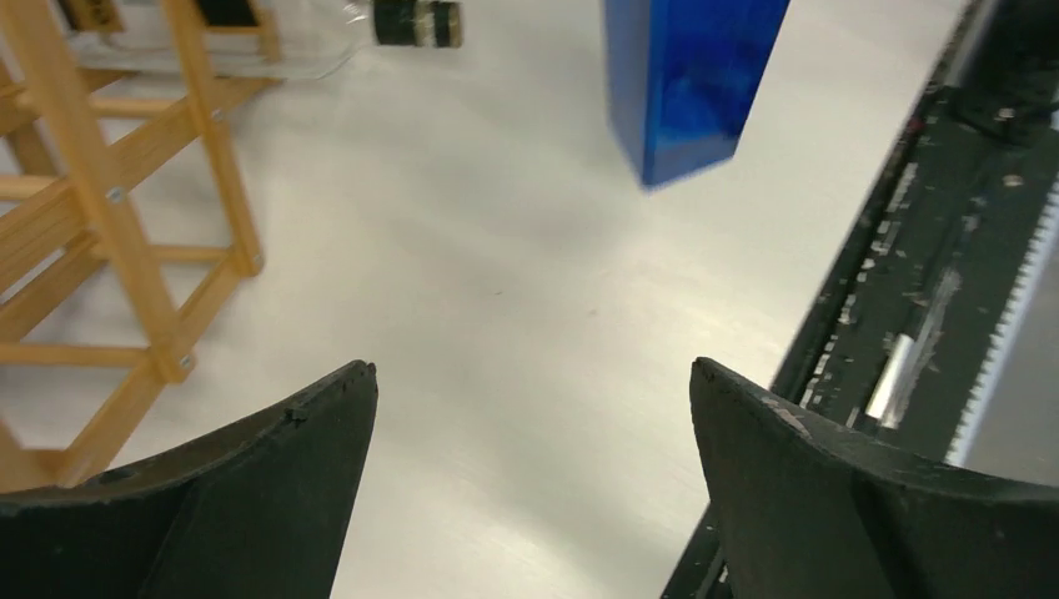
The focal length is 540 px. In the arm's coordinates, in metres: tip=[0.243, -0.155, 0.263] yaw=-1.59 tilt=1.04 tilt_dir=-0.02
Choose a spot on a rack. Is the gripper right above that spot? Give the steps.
Rack: pixel (71, 217)
Going straight down, the gripper lands at: (533, 380)
Gap right in the picture ≈ -0.203 m
Gap up in the picture ≈ 0.069 m
Picture right, in the arm's axes = (cos(yaw), sin(yaw)) = (cos(-1.59), sin(-1.59)) = (-0.019, -1.000)
Picture up, in the arm's axes = (-sin(yaw), cos(yaw)) = (1.000, -0.019)
Move = gap right × picture right + gap up × picture up = -0.203 × (-0.019, -1.000) + 0.069 × (1.000, -0.019) = (0.073, 0.202) m
Goal = tip + move = (0.243, -0.155) + (0.073, 0.202) = (0.316, 0.047) m
Length of the move = √(0.073² + 0.202²) = 0.215 m
Lined up (within 0.02 m)? 0.215 ≥ 0.02, so no
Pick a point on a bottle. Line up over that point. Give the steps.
Bottle: pixel (115, 36)
Going straight down, the gripper lands at: (533, 380)
Gap right in the picture ≈ -0.261 m
Gap up in the picture ≈ 0.213 m
Picture right, in the arm's axes = (cos(yaw), sin(yaw)) = (cos(-1.59), sin(-1.59)) = (-0.019, -1.000)
Picture up, in the arm's axes = (-sin(yaw), cos(yaw)) = (1.000, -0.019)
Move = gap right × picture right + gap up × picture up = -0.261 × (-0.019, -1.000) + 0.213 × (1.000, -0.019) = (0.218, 0.257) m
Goal = tip + move = (0.243, -0.155) + (0.218, 0.257) = (0.461, 0.102) m
Length of the move = √(0.218² + 0.257²) = 0.337 m
Lined up already (within 0.02 m)? 0.337 ≥ 0.02, so no
